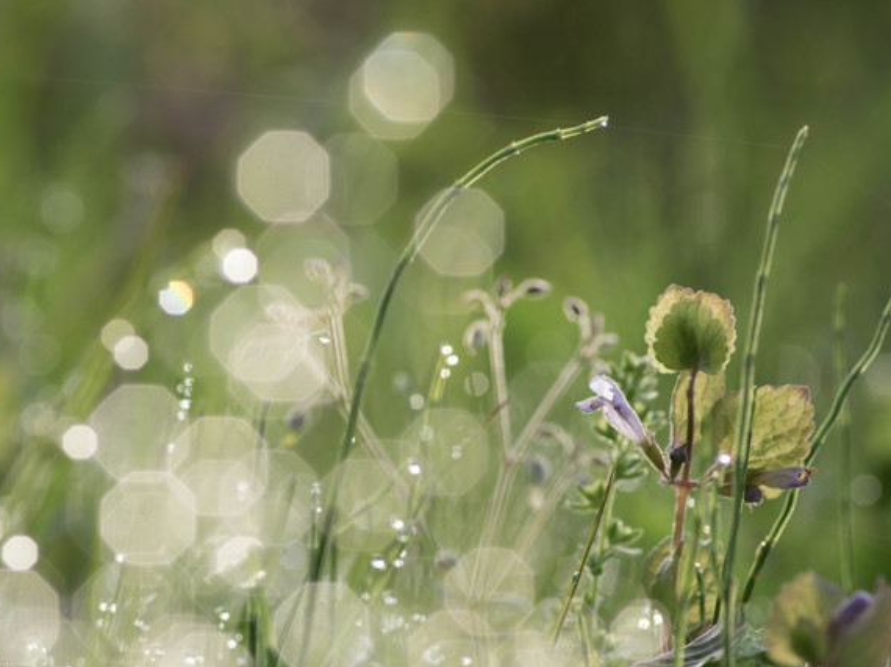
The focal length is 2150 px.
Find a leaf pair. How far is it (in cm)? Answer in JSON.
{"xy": [718, 410], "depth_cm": 33.6}
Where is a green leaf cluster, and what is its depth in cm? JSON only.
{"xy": [833, 627], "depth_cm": 30.6}
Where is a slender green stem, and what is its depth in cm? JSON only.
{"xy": [747, 406], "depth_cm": 30.5}
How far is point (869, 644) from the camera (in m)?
0.304
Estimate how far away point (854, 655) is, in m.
0.306
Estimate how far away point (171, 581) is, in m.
0.402
